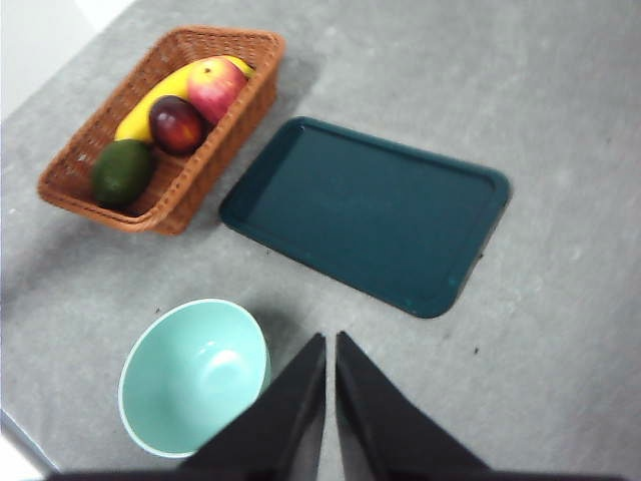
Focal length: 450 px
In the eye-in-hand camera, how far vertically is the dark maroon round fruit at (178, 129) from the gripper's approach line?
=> 3 mm up.
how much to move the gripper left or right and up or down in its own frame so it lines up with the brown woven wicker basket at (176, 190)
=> 147 mm to the left, then 43 mm down.
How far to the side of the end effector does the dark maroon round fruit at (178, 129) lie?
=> 167 mm to the left.
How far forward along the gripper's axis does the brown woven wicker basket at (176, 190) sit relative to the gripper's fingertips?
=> 322 mm.
